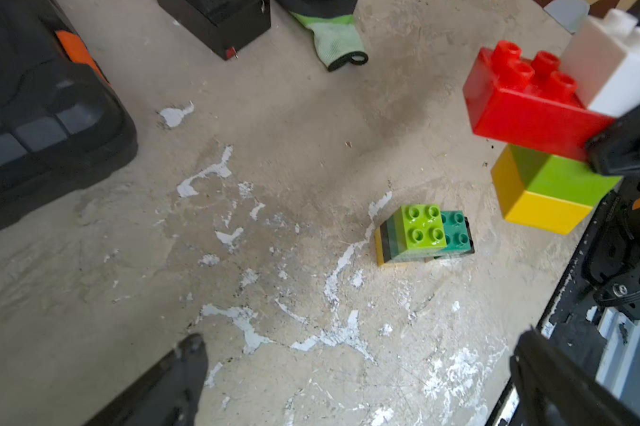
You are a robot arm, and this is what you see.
### What's the sideways correction so the jaws line up with the white brick at (621, 68), in cm?
Looks like 7.8 centimetres right.

### How far ahead of the fingertips is the white brick at (621, 68), measured along the gripper's pointing direction, in cm?
About 3.8 centimetres.

### In the image, to point at the white brick at (621, 68), up or down for the end effector?
Up in the wrist-cam view.

